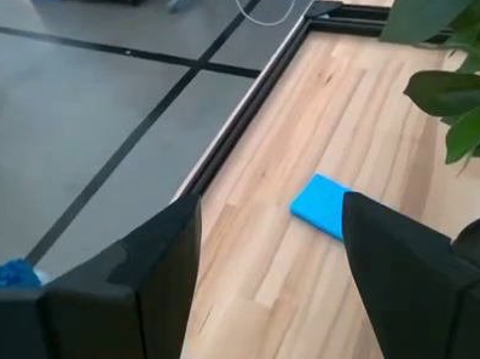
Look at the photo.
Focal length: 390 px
Q: Would you be wrong to say the blue rectangular sponge is in neither the centre nor the left of the picture?
A: no
Q: Turning the photo 90 degrees so its right edge becomes the bottom, would the blue rectangular sponge be below or above the gripper?
A: below
